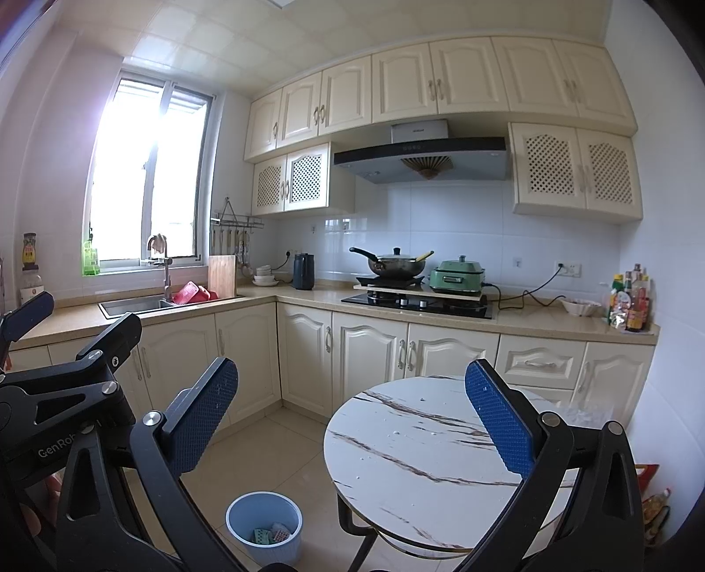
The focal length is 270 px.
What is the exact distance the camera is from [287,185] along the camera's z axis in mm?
1741

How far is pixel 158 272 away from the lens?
1301mm

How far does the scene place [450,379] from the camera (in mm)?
681

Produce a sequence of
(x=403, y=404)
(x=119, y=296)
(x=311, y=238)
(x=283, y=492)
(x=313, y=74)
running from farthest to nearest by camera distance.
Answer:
(x=311, y=238), (x=313, y=74), (x=119, y=296), (x=283, y=492), (x=403, y=404)

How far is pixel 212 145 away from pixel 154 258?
0.930 meters

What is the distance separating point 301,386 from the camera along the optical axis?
1513 mm

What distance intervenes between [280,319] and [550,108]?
5.959 ft

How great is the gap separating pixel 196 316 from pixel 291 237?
118.6 centimetres

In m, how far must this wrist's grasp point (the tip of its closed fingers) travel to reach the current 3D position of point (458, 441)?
0.444

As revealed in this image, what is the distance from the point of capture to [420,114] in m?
1.117

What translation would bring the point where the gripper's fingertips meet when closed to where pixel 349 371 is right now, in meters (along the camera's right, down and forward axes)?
(0.001, 0.406, 1.186)

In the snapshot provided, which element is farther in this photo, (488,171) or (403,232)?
(403,232)

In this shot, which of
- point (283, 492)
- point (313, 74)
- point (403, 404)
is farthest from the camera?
point (313, 74)

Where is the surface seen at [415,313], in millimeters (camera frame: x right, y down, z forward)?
(286, 129, 1138)

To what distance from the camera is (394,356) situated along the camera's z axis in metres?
1.171

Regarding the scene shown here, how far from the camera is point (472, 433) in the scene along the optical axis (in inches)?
17.20

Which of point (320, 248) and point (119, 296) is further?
point (320, 248)

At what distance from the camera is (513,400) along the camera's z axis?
0.082 m

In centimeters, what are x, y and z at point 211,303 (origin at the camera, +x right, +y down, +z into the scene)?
(-67.1, 10.2, 121.1)

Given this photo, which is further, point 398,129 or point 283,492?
point 398,129

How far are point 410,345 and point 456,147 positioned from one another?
88.9 cm

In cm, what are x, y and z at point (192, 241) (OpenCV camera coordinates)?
(-108.1, -28.6, 165.0)

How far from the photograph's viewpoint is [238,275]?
1.877 meters

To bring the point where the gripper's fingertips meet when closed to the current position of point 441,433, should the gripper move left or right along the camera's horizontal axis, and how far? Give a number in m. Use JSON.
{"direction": "right", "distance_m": 0.180}

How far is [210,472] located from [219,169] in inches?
74.04

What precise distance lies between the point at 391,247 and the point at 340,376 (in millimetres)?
854

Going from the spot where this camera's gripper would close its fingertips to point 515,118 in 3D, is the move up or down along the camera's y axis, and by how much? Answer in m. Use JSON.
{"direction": "up", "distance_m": 0.818}
